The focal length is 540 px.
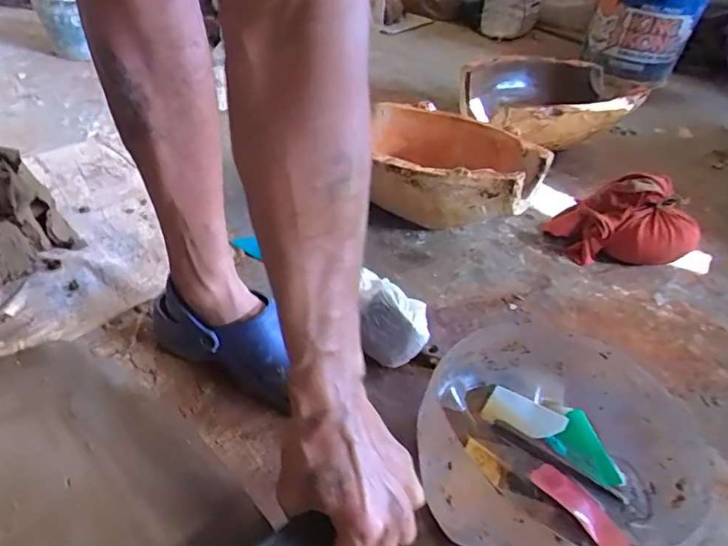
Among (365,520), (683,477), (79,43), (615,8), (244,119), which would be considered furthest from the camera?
(615,8)

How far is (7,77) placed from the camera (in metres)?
1.13

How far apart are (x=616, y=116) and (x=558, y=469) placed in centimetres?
81.2

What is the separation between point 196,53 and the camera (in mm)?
438

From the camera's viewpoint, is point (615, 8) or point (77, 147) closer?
point (77, 147)

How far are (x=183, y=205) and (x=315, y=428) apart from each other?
0.27 m

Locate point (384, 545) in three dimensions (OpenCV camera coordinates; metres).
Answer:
(0.013, 0.184, 0.369)

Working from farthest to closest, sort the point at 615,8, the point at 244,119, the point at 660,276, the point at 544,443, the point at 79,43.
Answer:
the point at 615,8 → the point at 79,43 → the point at 660,276 → the point at 544,443 → the point at 244,119

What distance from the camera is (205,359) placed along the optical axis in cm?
61.8

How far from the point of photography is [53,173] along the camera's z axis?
2.907 ft

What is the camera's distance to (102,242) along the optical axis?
777 mm

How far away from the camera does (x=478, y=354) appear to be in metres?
0.61

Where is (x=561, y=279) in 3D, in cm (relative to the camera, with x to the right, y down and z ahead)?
(30.7, 1.0, 87.5)

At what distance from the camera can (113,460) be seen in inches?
15.69

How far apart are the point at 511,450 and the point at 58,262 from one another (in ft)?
2.06

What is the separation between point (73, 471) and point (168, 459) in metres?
0.07

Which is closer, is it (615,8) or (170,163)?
(170,163)

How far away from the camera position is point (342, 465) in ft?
1.17

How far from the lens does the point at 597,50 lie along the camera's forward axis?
1614 mm

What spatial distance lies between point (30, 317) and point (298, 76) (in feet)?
1.80

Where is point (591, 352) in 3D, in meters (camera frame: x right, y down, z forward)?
(0.243, 0.086, 0.603)

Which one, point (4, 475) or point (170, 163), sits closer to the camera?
point (4, 475)

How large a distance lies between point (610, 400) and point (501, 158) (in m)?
0.47
